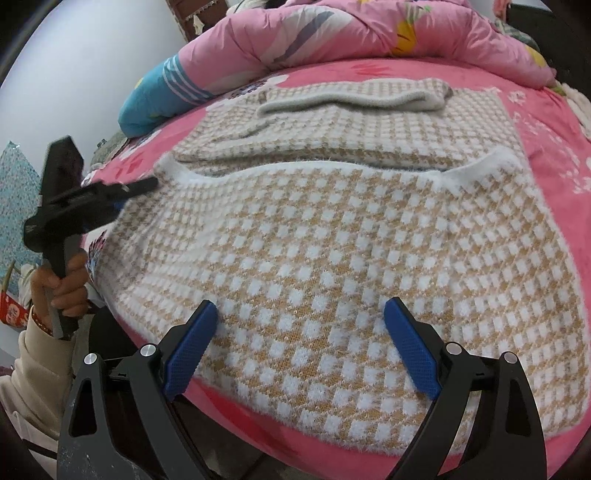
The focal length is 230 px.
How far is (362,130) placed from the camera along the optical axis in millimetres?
162

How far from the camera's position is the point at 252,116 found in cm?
24.8

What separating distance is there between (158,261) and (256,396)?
0.500ft

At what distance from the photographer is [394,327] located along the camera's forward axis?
94 mm

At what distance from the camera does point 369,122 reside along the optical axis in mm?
171

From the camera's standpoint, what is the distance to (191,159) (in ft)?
0.79

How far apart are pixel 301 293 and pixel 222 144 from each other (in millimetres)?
198

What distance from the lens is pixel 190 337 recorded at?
80mm

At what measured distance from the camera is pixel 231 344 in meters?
0.10

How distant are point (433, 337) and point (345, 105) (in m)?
0.21

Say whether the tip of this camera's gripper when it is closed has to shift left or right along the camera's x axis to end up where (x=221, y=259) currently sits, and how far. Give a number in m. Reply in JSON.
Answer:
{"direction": "left", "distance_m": 0.052}

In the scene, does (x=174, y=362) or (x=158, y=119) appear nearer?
(x=174, y=362)

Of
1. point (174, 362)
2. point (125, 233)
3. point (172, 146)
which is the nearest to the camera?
point (174, 362)

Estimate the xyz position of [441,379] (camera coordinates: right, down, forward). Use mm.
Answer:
(48, 46, 56)

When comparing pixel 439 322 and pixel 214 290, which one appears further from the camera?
pixel 214 290

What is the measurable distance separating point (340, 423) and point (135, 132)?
1.07 m

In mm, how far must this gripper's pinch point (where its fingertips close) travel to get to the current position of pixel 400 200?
87

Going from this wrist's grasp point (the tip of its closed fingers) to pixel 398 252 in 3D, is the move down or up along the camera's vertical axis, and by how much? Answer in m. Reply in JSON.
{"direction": "up", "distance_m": 0.032}

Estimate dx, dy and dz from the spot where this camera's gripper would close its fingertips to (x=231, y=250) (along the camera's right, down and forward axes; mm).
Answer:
(-45, -33, 9)

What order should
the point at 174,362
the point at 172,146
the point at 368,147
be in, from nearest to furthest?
the point at 174,362 < the point at 368,147 < the point at 172,146

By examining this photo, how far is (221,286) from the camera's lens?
0.12 meters

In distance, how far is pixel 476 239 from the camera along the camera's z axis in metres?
0.11

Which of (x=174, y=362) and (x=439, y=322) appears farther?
(x=439, y=322)

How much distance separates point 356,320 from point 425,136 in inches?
5.78

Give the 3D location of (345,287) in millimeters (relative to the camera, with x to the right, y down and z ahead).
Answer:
(22, 22, 112)

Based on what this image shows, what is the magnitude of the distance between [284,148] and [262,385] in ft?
0.54

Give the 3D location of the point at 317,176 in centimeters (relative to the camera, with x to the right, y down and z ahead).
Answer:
(1.0, -4.5, 14.7)
